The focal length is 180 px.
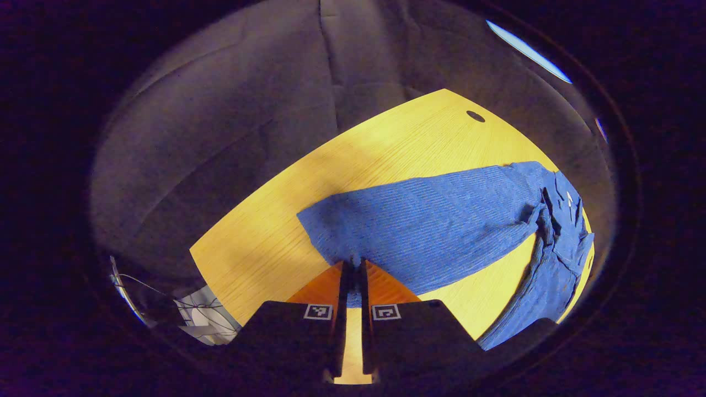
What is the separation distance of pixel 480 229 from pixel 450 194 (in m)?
0.06

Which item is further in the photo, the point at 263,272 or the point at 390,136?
the point at 390,136

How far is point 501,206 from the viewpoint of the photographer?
16.7cm

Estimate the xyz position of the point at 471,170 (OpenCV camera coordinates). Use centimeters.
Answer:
(16.6, -5.2, 19.9)

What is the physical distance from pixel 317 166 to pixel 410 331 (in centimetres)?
20.2

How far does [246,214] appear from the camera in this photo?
0.565 feet

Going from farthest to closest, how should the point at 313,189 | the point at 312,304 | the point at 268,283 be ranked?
1. the point at 313,189
2. the point at 268,283
3. the point at 312,304

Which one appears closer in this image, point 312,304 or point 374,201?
point 312,304

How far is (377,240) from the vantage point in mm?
153

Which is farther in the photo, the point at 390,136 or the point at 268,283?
the point at 390,136

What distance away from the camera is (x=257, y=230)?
16.3 centimetres

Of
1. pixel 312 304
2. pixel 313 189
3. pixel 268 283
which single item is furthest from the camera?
pixel 313 189

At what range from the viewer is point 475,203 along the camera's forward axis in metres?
0.17

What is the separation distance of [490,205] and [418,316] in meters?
0.19

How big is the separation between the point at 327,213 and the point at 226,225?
123mm

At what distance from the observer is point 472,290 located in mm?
125

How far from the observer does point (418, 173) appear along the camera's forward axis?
19.7cm

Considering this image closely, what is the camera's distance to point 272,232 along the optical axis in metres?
0.16

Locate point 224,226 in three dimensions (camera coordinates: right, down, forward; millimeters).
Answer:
(-149, 32, 164)

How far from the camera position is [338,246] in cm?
15.2

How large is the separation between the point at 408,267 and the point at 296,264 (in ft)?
0.33

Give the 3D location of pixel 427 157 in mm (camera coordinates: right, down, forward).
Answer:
(101, -69, 212)
